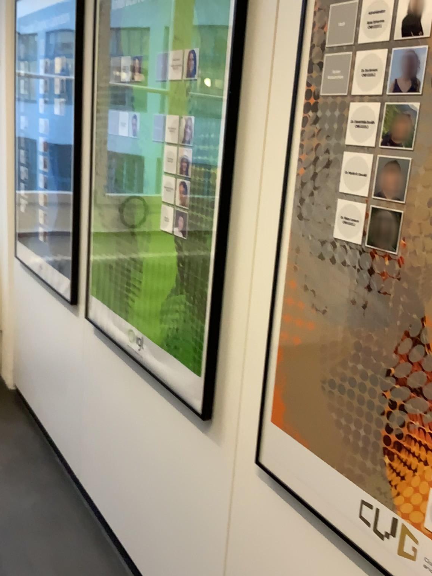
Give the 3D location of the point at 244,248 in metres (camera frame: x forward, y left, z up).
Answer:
(1.46, -0.07, 0.10)

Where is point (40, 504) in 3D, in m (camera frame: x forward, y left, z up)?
(2.59, 0.73, -0.91)

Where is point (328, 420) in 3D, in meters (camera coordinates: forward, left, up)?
(1.22, -0.23, -0.26)

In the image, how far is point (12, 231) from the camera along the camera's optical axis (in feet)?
11.3

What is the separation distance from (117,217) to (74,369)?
860 mm

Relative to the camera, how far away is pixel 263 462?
144 cm

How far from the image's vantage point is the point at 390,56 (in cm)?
101

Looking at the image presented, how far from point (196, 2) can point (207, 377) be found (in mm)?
997

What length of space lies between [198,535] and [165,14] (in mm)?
1507

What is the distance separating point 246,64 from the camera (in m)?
1.39

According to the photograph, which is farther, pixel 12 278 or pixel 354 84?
pixel 12 278

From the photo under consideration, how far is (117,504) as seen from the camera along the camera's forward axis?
2334mm

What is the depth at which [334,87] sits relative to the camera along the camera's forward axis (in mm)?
1128

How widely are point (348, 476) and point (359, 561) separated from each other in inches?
6.7

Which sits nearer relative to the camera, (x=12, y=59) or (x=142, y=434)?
(x=142, y=434)

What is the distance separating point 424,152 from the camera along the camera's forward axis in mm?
961

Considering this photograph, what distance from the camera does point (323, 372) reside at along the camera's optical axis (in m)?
1.22

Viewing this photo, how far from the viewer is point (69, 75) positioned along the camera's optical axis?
2403mm

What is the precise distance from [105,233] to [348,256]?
4.13 feet

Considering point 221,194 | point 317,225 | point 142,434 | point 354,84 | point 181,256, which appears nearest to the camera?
point 354,84

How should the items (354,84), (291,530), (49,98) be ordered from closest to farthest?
(354,84) < (291,530) < (49,98)

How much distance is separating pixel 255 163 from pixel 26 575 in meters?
1.73

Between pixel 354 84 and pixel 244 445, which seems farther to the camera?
pixel 244 445
